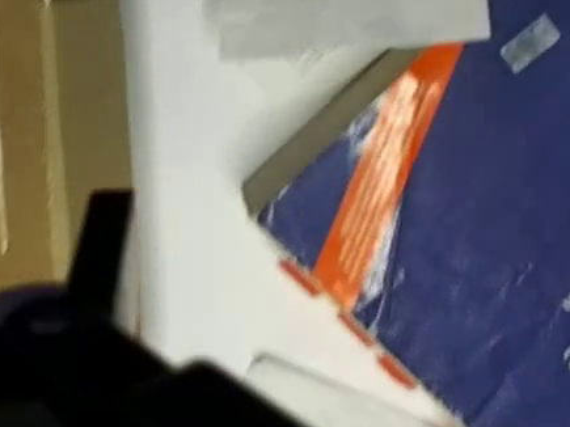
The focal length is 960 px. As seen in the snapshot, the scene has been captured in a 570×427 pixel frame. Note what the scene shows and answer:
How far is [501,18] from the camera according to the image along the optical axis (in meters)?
0.434

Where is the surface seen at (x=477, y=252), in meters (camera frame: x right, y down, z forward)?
(0.088, 0.017, 0.455)

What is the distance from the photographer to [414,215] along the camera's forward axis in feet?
1.465

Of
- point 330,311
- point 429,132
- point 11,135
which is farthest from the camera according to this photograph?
point 330,311

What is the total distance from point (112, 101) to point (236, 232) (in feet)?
0.325

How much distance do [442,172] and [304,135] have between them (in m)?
0.067

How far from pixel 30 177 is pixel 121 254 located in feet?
0.926

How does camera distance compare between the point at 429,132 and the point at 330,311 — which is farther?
the point at 330,311

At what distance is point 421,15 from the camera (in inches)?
17.04

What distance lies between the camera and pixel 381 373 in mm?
514

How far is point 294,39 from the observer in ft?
1.452

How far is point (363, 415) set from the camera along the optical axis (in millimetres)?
520

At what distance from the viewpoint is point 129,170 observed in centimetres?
43.6

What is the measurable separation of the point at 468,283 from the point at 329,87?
11.2 cm

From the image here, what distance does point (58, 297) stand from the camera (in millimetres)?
120

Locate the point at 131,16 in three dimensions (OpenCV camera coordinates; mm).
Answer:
(-72, -93, 443)

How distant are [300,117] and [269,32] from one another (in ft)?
0.154

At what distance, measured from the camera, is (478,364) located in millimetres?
468

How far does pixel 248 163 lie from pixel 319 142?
0.044 meters

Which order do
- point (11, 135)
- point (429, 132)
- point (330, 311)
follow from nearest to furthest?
point (11, 135)
point (429, 132)
point (330, 311)

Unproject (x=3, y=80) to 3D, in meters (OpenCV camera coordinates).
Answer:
(-0.118, -0.055, 0.391)

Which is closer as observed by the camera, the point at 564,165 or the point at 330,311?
the point at 564,165
